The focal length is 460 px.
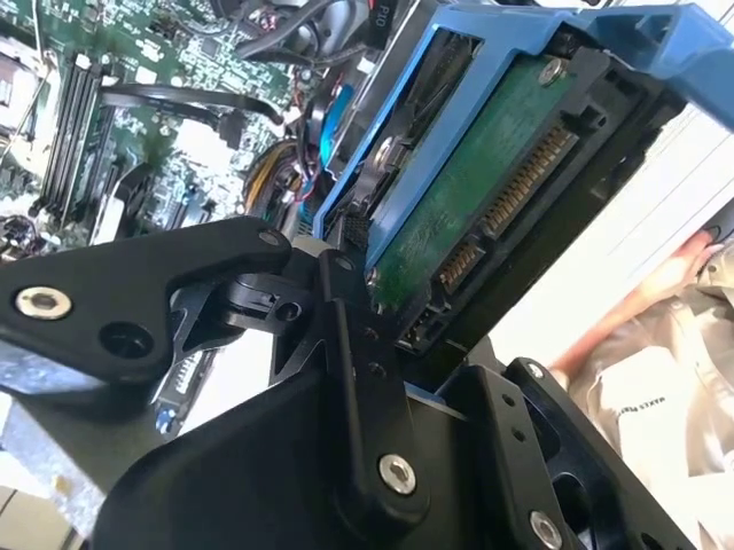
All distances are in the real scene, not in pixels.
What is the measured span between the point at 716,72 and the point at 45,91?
0.432 metres

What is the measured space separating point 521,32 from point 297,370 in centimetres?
9.2

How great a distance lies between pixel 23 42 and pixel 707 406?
0.797 m

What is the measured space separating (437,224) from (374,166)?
0.201 feet

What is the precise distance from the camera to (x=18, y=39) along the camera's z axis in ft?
1.101

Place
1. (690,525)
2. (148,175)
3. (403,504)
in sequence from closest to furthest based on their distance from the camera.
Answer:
(403,504) < (148,175) < (690,525)

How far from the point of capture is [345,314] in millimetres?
92

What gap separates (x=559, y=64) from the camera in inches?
3.48

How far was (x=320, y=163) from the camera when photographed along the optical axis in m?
0.305

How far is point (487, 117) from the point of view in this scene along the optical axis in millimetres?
108

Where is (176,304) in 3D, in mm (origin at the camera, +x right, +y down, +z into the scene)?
(-38, 6, 90)

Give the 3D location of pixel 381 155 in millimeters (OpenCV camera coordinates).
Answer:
(6, -43, 164)

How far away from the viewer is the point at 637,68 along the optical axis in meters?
0.080

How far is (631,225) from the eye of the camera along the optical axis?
0.442m

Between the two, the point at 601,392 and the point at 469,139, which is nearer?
the point at 469,139

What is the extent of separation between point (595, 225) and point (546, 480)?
42.1 centimetres

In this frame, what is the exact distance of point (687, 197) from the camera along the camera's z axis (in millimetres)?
426

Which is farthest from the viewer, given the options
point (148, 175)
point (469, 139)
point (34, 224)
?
point (34, 224)

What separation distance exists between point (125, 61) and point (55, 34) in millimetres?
51

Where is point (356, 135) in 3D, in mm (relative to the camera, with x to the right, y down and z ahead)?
(-5, -76, 248)

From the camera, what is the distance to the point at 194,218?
1.352 feet

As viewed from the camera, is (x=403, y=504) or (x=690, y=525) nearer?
(x=403, y=504)

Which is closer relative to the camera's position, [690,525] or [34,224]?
[34,224]
